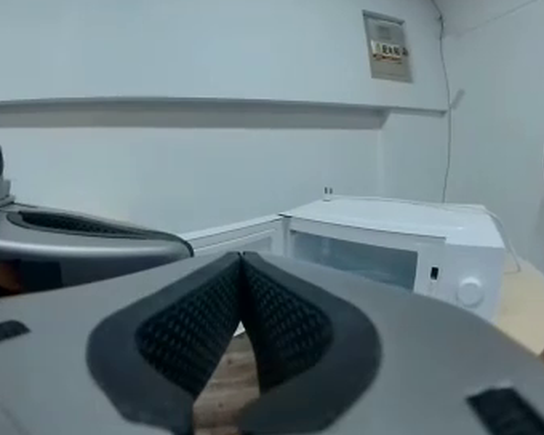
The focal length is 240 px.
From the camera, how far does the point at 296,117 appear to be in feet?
4.832

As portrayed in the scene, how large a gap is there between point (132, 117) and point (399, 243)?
142.7 cm

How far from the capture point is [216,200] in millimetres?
1459

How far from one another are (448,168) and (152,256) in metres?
2.310

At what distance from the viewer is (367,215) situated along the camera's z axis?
1.782 feet

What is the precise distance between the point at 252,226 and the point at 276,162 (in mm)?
1059

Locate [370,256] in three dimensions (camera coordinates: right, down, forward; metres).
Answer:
(0.292, 0.126, 0.737)

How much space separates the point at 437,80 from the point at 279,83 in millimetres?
1431

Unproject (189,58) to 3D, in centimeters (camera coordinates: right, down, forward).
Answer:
(-45.4, -85.4, 107.2)

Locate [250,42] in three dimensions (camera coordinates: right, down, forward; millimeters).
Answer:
(-110, -1002, 1142)

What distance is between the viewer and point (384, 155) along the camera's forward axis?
1713 mm

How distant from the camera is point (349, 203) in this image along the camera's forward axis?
665 mm

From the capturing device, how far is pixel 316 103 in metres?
1.382

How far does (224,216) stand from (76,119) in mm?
1102

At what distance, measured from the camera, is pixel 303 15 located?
3.881 feet

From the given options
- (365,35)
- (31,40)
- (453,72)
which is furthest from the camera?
(453,72)

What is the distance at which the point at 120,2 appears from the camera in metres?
0.847

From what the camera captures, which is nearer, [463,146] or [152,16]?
[152,16]

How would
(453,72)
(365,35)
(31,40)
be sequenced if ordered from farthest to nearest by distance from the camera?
(453,72) > (365,35) > (31,40)

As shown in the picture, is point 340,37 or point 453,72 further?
point 453,72

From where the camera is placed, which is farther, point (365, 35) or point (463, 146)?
point (463, 146)

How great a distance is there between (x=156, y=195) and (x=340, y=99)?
1299mm

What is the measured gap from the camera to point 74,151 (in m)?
1.131
